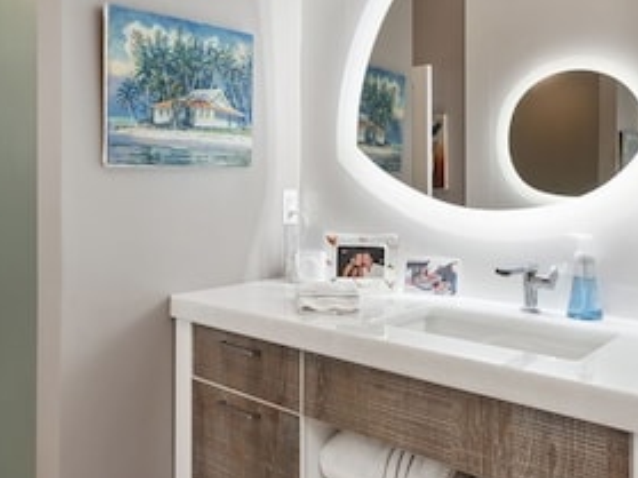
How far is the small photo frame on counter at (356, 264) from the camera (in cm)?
188.8
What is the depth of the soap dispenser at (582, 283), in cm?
146.8
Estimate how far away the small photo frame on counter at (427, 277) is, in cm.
178.1
